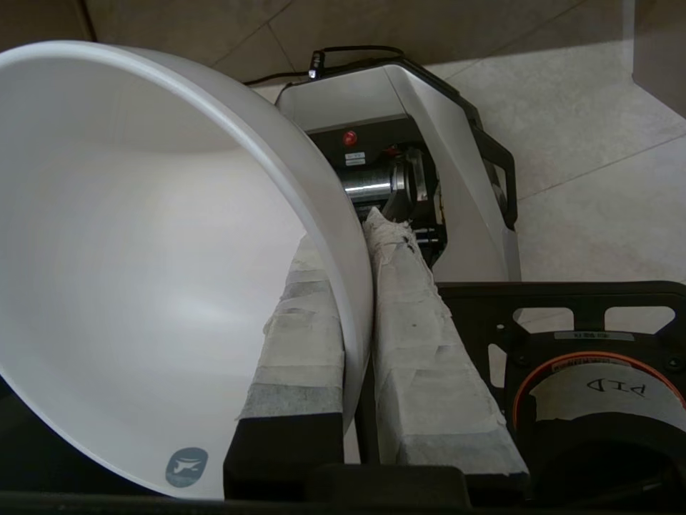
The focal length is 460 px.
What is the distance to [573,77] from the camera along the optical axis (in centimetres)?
100.3

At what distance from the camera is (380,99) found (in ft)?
2.959

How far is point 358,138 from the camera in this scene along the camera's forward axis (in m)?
0.956

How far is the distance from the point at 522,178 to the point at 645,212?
281 mm

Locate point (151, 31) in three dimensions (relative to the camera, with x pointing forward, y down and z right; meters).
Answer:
(1.217, -0.611, -0.517)

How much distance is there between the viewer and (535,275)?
1.230 m

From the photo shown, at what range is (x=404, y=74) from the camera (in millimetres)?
861

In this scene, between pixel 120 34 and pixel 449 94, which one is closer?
pixel 449 94

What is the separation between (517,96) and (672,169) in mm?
365

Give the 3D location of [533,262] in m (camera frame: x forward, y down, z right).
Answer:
(1.227, 0.015, 0.494)

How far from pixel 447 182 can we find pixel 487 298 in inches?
26.39

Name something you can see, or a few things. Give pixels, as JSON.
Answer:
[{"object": "dish", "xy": [128, 265]}]

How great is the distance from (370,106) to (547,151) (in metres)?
0.452

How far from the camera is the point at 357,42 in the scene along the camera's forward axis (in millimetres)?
1087

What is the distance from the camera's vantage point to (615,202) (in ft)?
3.604

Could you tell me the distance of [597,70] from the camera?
0.984 metres

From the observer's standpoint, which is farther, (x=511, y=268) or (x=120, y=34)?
(x=120, y=34)

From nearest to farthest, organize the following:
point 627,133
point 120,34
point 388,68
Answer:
point 388,68, point 627,133, point 120,34
